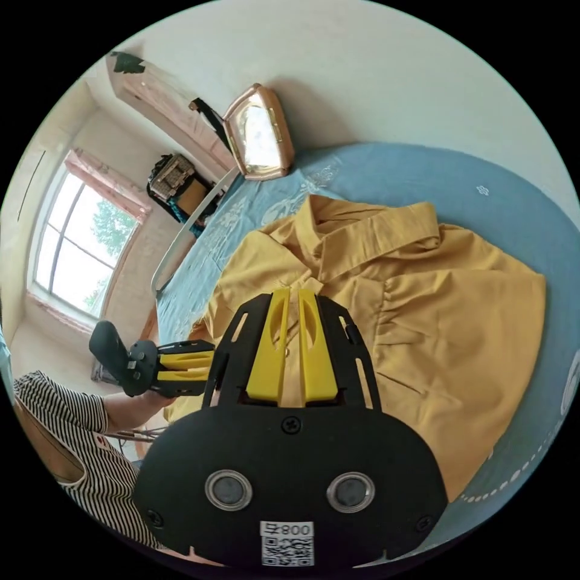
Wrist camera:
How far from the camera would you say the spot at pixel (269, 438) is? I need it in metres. about 0.041 m
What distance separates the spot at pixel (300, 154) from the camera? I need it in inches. about 20.8 in
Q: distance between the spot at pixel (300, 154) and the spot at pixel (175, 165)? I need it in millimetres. about 1881 mm
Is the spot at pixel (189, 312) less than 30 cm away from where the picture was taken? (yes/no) no
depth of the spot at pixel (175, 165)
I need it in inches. about 52.5 in
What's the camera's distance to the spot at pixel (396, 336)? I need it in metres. about 0.165 m
